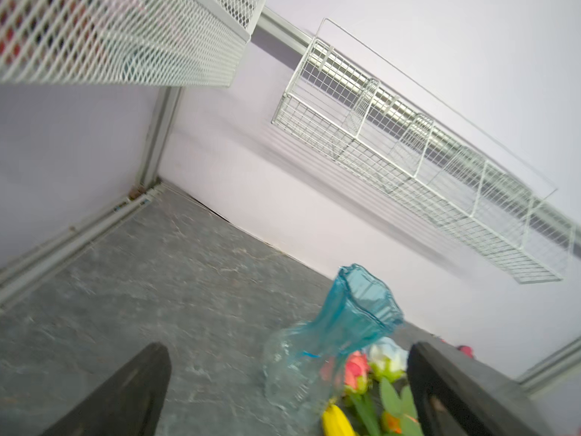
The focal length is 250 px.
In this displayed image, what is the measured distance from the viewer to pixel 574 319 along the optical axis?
2.258ft

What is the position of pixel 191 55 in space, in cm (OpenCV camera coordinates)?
(-7.9, -12.1, 19.5)

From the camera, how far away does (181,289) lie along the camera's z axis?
0.395 meters

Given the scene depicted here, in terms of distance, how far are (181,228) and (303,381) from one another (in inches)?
13.43

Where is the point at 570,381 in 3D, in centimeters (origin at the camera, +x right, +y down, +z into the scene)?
(75.1, 41.0, 69.8)

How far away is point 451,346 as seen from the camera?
723mm

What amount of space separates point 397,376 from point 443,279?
1.115 ft

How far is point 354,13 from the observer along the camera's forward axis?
451mm

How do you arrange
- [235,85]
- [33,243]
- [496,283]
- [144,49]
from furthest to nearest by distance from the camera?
[496,283] → [235,85] → [33,243] → [144,49]

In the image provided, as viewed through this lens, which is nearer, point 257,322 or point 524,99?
point 257,322

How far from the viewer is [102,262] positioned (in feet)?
1.175

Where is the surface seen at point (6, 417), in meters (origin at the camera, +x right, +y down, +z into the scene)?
(-0.245, 0.161, 0.212)

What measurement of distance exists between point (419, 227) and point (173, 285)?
0.552 meters

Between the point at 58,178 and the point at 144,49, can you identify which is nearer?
the point at 144,49

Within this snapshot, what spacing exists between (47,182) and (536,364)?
1208 mm

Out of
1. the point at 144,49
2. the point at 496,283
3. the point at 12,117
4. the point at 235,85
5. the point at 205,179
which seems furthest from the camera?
the point at 496,283

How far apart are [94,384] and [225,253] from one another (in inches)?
10.93

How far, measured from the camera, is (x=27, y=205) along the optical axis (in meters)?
0.310

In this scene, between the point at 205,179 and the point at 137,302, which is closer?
the point at 137,302

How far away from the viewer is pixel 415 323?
0.729m

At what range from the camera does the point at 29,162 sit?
0.290 metres

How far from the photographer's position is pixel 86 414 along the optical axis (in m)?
0.065

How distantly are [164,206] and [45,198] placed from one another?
199 millimetres
